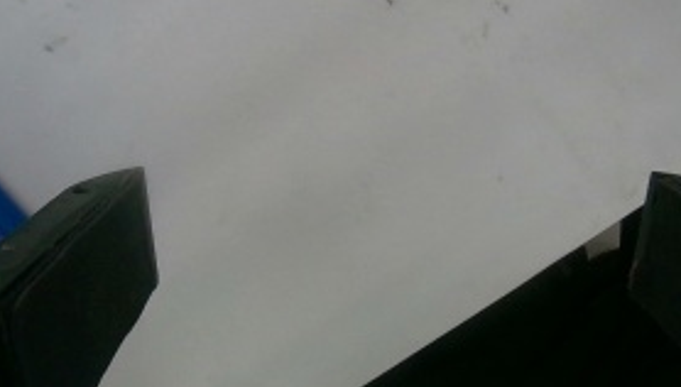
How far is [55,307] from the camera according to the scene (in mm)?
69

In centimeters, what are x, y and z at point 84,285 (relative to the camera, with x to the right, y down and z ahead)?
(-3.6, 1.3, 7.6)

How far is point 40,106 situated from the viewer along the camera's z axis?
235 millimetres

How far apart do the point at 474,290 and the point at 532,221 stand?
45 millimetres

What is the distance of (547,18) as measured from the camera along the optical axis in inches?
9.33

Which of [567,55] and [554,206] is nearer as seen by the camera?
[567,55]

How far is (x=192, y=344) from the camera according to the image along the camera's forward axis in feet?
0.893

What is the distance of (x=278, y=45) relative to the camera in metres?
0.233

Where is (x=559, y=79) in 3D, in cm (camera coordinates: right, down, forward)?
(10.3, -5.3, 24.5)

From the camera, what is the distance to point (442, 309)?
275 millimetres

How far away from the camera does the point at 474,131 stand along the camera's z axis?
0.250 meters

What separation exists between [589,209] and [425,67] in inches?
4.33

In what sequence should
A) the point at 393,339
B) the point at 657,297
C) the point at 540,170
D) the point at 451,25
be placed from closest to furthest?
1. the point at 657,297
2. the point at 451,25
3. the point at 540,170
4. the point at 393,339

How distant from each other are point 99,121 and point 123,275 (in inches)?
6.88

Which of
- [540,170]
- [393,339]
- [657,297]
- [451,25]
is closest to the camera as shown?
[657,297]

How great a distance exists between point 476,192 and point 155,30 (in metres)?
0.166

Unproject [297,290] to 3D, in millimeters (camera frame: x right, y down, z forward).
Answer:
(-21, 47, 267)

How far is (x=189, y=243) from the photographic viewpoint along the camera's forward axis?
25.7 centimetres

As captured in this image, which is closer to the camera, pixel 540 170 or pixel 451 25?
pixel 451 25

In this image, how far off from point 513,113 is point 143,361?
0.219 metres

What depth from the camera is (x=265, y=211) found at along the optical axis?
0.255 metres

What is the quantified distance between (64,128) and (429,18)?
0.172 metres

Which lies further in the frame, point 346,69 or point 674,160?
point 674,160
